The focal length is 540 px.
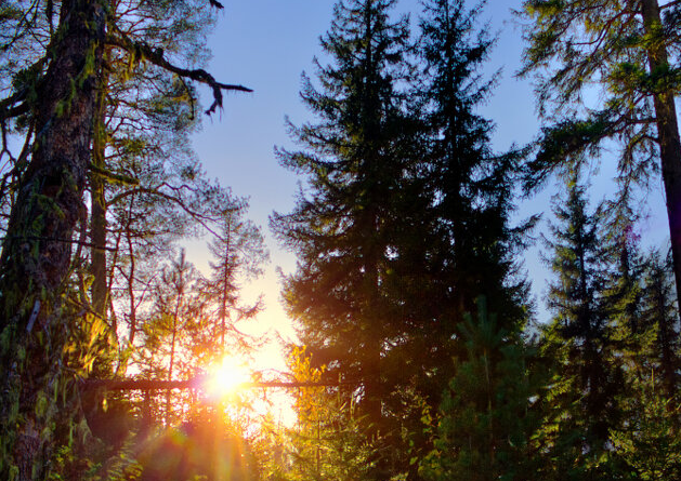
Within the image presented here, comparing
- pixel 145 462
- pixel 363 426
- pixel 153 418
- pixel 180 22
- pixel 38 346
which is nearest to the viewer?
pixel 38 346

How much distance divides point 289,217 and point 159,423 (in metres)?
7.68

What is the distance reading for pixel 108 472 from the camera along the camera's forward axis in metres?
6.70

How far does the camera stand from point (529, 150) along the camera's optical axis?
10987 mm

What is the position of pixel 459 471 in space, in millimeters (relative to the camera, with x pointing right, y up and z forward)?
(1467, -2855, 6227)

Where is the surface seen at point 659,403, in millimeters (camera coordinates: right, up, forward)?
(6140, -3131, 9262)

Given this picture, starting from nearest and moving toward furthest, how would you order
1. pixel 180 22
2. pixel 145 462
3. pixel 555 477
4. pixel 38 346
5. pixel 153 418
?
1. pixel 38 346
2. pixel 555 477
3. pixel 145 462
4. pixel 153 418
5. pixel 180 22

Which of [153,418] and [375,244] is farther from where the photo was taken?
[375,244]

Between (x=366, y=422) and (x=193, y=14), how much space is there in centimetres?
1073

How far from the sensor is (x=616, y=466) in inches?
345

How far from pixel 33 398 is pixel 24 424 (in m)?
0.22

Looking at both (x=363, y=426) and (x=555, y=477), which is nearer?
(x=555, y=477)

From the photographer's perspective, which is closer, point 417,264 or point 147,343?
point 147,343

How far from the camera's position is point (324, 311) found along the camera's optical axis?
14.7 metres

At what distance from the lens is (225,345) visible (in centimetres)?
871

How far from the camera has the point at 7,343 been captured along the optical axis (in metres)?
5.06

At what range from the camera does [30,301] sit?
17.1 ft

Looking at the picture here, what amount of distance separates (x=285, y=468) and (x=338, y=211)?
836 cm

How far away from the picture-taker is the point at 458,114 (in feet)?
50.1

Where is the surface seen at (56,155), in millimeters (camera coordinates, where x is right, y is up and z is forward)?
(-2572, 751, 5662)

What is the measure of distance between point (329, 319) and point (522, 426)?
8.55m

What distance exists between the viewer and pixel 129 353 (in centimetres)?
607

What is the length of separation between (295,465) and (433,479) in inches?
80.8
